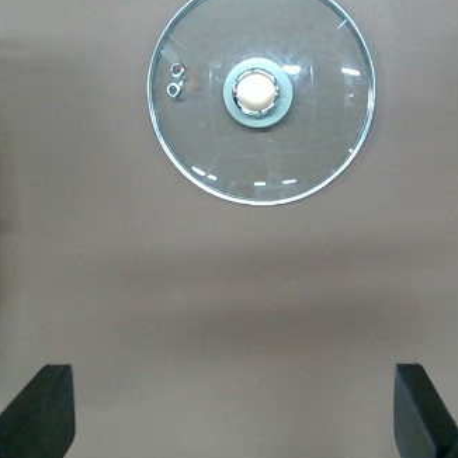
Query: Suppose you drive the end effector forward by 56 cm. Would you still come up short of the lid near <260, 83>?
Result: No
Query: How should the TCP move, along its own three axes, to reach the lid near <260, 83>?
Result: 0.1 cm right, then 11.4 cm up, then 36.9 cm forward
